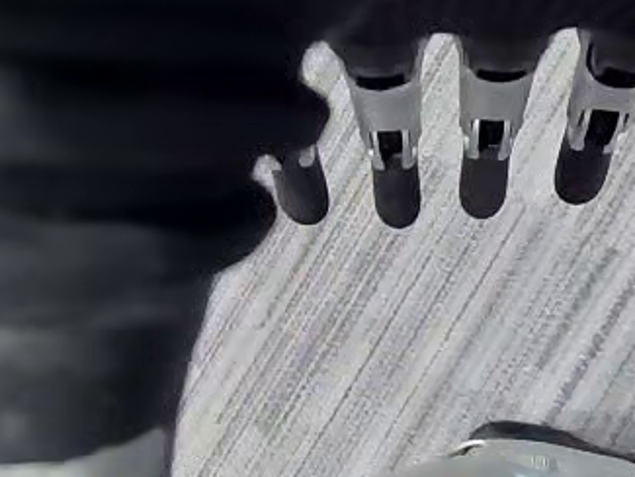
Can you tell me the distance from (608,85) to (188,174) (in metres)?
0.113

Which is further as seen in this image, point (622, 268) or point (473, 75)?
point (622, 268)

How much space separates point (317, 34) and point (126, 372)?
0.140 feet

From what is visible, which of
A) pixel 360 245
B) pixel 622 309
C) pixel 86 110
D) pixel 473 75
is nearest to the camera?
pixel 86 110

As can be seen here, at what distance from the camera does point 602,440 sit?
0.469 m

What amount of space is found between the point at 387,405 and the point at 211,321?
0.743 feet

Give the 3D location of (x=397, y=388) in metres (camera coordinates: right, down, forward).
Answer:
(0.078, 0.146, 0.560)

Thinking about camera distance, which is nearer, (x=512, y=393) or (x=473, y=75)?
(x=473, y=75)

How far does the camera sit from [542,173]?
0.562m

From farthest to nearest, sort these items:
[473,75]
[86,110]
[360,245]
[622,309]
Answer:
[360,245]
[622,309]
[473,75]
[86,110]

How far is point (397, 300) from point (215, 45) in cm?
54.2

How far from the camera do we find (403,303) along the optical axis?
1.915ft

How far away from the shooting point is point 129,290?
0.063 m

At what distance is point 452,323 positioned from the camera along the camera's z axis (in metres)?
0.556

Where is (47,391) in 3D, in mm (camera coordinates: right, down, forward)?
(-28, 16, 64)

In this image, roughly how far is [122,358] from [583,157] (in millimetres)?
149

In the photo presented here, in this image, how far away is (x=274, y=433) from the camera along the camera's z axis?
0.599 m

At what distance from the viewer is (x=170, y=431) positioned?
0.079 metres

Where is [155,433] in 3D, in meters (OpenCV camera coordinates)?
(-0.020, 0.025, 0.075)

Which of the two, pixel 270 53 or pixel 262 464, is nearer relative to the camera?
pixel 270 53

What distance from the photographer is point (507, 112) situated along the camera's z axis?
6.65 inches

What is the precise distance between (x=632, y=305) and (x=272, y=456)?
1.244 ft

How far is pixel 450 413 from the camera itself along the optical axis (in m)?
0.530
